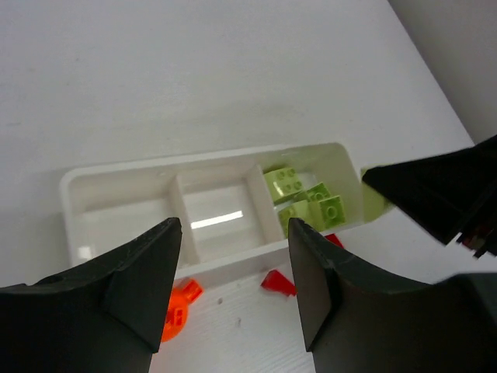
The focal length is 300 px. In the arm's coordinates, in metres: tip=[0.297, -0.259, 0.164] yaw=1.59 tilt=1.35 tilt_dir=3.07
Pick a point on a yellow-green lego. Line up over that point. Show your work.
Yellow-green lego: at (283, 183)
Going straight down, the gripper lands at: (195, 263)
Gap right in the picture ≈ 0.099 m
Gap up in the picture ≈ 0.102 m
Picture right, in the arm's axes = (cos(yaw), sin(yaw)) = (cos(1.59), sin(1.59)) = (-0.019, 1.000)
Picture up, in the arm's axes = (-sin(yaw), cos(yaw)) = (-1.000, -0.019)
Move = gap right × picture right + gap up × picture up = 0.099 × (-0.019, 1.000) + 0.102 × (-1.000, -0.019) = (-0.104, 0.097) m
Target = tip + move = (0.297, -0.259) + (-0.104, 0.097) = (0.193, -0.162) m
Distance to move = √((-0.104)² + 0.097²) = 0.142 m
Already lined up (within 0.02 m)? 0.142 ≥ 0.02, so no
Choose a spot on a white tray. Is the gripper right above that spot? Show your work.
White tray: at (216, 192)
Going straight down, the gripper lands at: (195, 263)
Gap right in the picture ≈ 0.028 m
Gap up in the picture ≈ 0.088 m
Picture right, in the arm's axes = (cos(yaw), sin(yaw)) = (cos(1.59), sin(1.59)) = (-0.019, 1.000)
Picture up, in the arm's axes = (-sin(yaw), cos(yaw)) = (-1.000, -0.019)
Move = gap right × picture right + gap up × picture up = 0.028 × (-0.019, 1.000) + 0.088 × (-1.000, -0.019) = (-0.089, 0.026) m
Target = tip + move = (0.297, -0.259) + (-0.089, 0.026) = (0.208, -0.233) m
Distance to move = √((-0.089)² + 0.026²) = 0.093 m
Lined up (within 0.02 m)? 0.093 ≥ 0.02, so no
